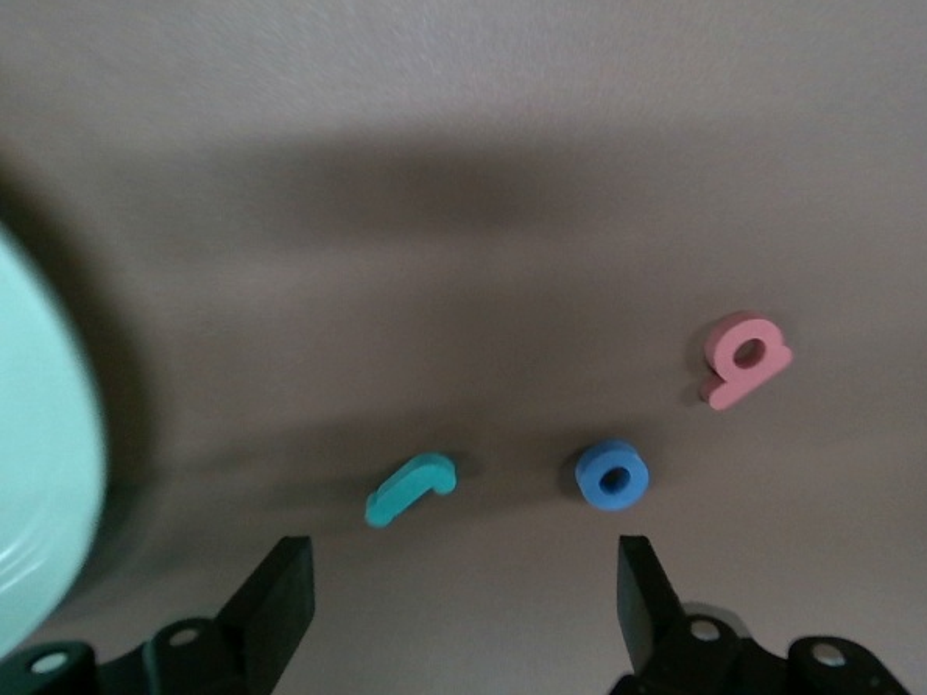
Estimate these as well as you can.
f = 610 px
Where is the green plate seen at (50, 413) left-right relative to the gripper fingers, and how far, in centimetres? Just the number. Count right as positive. -11.7
How much do I need to move up or down, in my own frame, to center the gripper on the green plate, in centimetres? Just the number. Positive means up. +3.7
